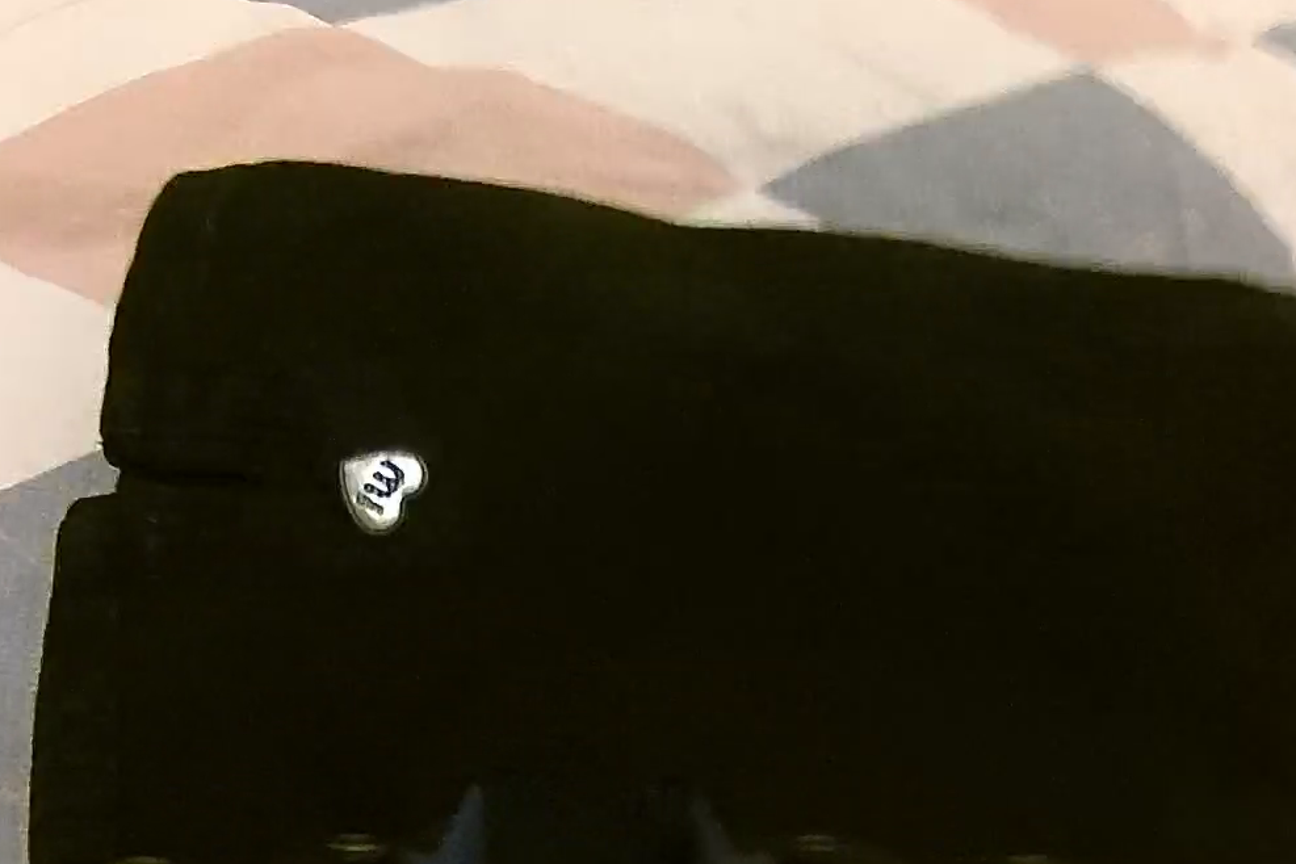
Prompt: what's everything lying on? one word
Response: Fabric

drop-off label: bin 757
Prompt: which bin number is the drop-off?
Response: The drop-off is bin 757.

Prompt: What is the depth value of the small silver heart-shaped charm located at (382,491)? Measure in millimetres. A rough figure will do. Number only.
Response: 183

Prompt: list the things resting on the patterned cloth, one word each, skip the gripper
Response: Garment, heart

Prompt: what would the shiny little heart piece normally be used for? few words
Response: decorating clothing or jewelry

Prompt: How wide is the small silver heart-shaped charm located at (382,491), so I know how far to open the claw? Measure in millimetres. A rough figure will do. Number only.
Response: 17

